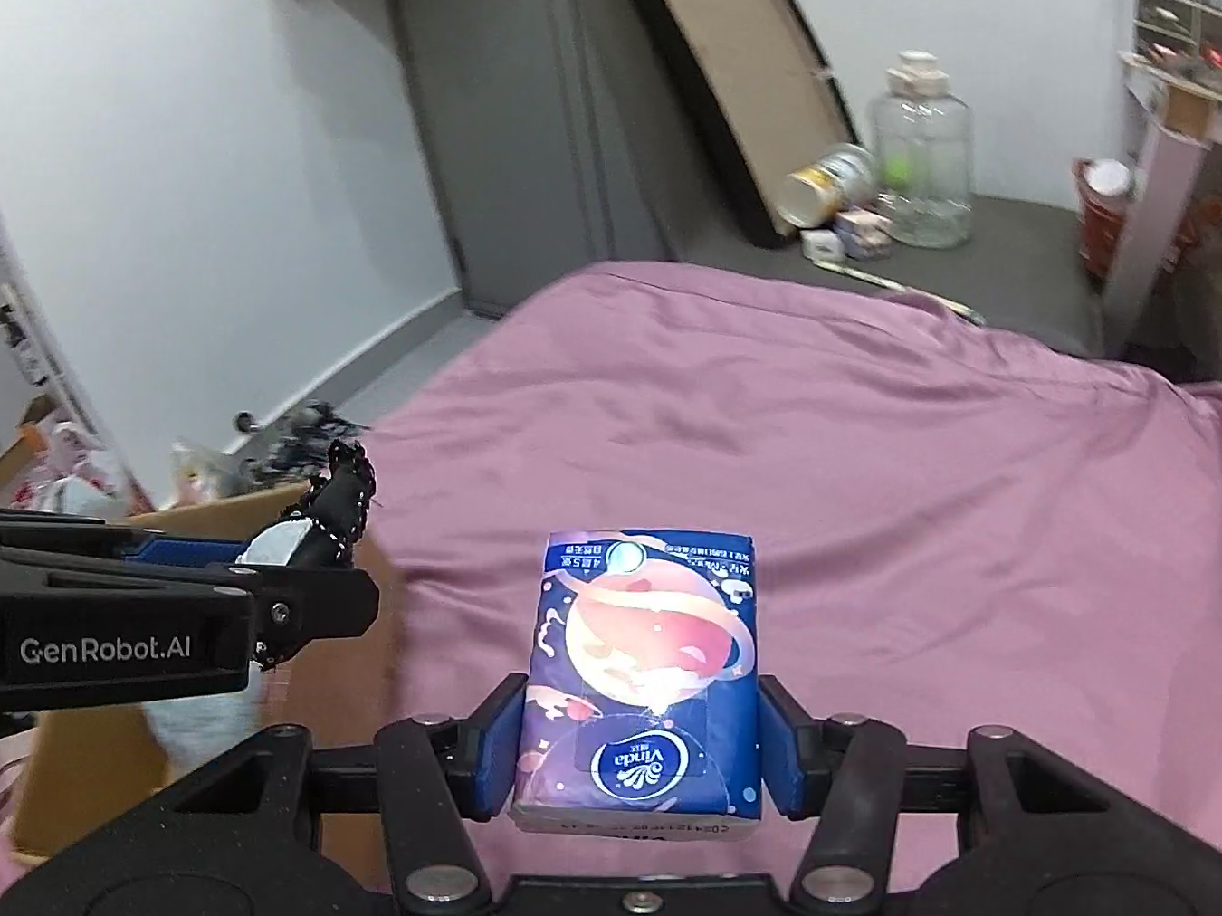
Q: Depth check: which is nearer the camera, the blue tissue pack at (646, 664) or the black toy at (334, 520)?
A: the blue tissue pack
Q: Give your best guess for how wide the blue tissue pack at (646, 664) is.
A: about 4.6 centimeters
